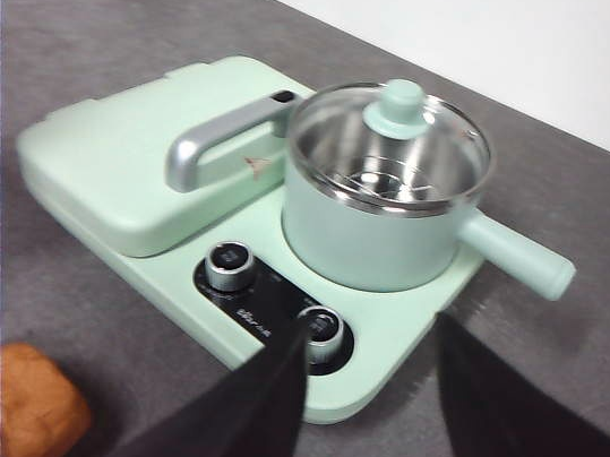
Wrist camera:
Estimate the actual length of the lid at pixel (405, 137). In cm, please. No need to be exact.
15 cm

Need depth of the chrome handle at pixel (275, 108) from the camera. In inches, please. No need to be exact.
17 in

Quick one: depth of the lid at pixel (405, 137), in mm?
359 mm

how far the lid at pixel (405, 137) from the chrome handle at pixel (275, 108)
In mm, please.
130 mm

